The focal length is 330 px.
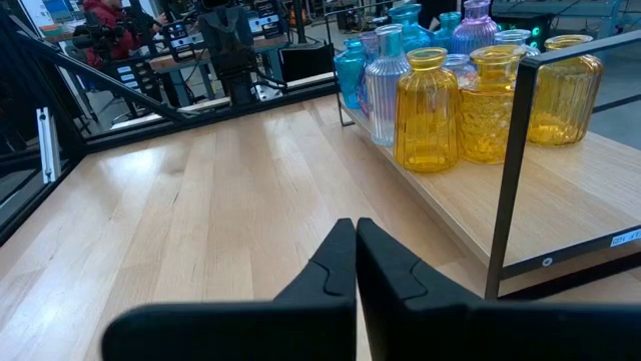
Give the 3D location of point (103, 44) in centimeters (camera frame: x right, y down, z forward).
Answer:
(-137.2, -86.1, 203.0)

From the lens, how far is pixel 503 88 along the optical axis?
0.283 m

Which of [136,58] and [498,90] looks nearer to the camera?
[498,90]

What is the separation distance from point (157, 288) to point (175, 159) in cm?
31.4

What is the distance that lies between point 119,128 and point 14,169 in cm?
21.8

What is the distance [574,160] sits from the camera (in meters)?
0.299

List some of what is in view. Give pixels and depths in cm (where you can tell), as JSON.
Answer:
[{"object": "yellow ribbed glass vases", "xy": [427, 110]}, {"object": "low light-wood plank shelf", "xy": [561, 191], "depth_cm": 26.8}, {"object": "clear fluted glass vase", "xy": [387, 85]}]

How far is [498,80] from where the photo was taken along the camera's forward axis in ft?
0.932

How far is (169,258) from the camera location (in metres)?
0.349

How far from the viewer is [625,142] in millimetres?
314

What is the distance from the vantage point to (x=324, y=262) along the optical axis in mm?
73

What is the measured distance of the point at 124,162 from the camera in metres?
0.606

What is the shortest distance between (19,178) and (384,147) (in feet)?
2.266

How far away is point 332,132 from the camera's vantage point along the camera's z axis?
557mm

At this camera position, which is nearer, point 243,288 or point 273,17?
point 243,288

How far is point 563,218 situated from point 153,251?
39.4 centimetres

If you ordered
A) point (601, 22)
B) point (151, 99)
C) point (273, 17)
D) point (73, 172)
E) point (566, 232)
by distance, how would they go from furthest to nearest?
point (601, 22), point (151, 99), point (73, 172), point (273, 17), point (566, 232)

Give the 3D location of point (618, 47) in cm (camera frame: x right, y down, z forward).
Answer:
(14.6, -6.5, 15.7)
